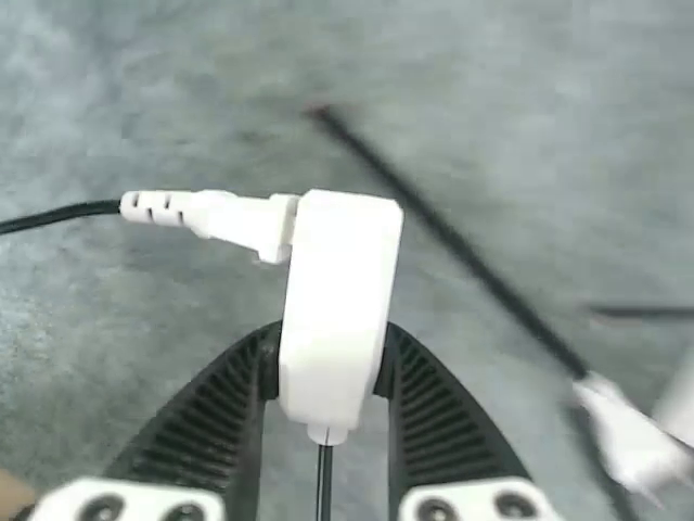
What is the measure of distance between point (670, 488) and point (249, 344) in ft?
0.56

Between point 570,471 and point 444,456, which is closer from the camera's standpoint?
point 444,456

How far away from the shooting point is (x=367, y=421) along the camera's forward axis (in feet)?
0.59

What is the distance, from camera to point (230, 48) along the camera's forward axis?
15.4 centimetres

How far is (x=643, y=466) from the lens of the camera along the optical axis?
0.553 feet

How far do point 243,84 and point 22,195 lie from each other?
0.09 m

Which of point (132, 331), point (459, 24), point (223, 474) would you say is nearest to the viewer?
point (223, 474)

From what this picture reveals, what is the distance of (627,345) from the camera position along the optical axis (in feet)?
0.56

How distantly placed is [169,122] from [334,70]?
0.06 m

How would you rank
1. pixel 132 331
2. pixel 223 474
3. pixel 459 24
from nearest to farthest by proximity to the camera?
1. pixel 223 474
2. pixel 459 24
3. pixel 132 331

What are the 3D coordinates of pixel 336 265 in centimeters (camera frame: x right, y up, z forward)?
(-0.5, -0.1, 11.3)

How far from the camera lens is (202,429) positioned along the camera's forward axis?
8.9 cm

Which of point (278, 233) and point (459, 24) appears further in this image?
point (459, 24)

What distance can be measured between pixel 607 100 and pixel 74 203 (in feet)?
0.58

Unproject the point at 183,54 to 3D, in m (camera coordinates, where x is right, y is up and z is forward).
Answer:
(-0.055, 0.065, 0.155)

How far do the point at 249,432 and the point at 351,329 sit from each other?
0.03 meters

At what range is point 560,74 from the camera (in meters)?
0.15

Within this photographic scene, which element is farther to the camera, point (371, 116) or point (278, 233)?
point (371, 116)

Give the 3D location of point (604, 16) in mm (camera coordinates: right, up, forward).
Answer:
(75, 75, 150)

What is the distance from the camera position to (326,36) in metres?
0.15

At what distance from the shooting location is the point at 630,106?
0.509ft

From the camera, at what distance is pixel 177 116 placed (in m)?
0.16
